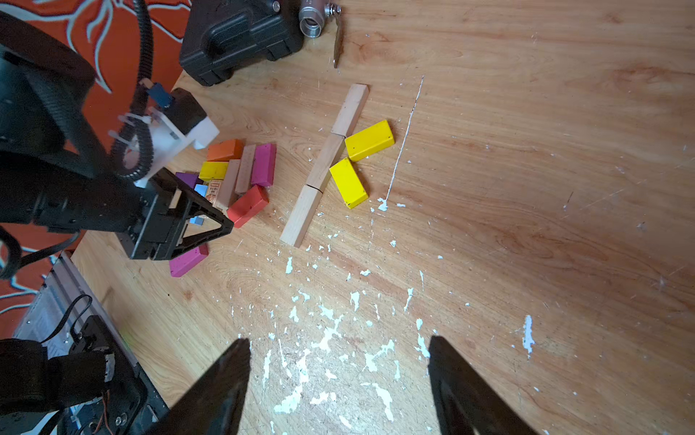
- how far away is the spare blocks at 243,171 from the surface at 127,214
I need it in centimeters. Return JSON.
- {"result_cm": 16.9}
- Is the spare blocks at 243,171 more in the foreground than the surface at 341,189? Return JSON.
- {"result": false}
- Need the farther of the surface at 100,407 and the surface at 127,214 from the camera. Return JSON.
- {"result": "surface at 100,407"}
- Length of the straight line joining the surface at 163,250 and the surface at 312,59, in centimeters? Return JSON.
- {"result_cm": 35.1}
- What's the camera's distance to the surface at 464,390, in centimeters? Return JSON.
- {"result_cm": 7.0}
